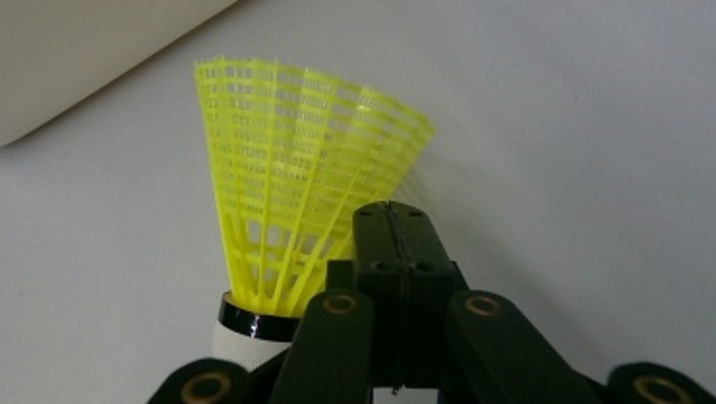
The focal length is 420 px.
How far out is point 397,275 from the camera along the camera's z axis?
0.074 meters

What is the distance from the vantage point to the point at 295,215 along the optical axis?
0.304 ft

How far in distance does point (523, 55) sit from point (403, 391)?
0.377ft

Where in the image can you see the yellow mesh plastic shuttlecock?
(297, 205)

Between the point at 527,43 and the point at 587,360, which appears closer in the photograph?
the point at 587,360

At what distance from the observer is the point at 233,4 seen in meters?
0.184

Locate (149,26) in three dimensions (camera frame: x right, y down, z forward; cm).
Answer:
(-8.0, -6.8, 15.8)

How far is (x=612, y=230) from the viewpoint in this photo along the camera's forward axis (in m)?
0.120

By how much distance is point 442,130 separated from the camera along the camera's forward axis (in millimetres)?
142

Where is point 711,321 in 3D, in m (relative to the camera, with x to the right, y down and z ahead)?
(0.089, 0.030, 0.108)

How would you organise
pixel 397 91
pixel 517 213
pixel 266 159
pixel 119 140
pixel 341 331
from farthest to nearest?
pixel 119 140, pixel 397 91, pixel 517 213, pixel 266 159, pixel 341 331

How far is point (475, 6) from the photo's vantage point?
15.6cm

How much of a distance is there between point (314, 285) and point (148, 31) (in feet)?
0.423

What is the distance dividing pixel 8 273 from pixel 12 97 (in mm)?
69

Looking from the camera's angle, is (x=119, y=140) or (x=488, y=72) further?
(x=119, y=140)

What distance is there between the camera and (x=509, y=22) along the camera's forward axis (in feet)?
0.494

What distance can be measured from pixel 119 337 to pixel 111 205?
0.052 metres

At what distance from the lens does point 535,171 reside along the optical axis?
5.13 inches
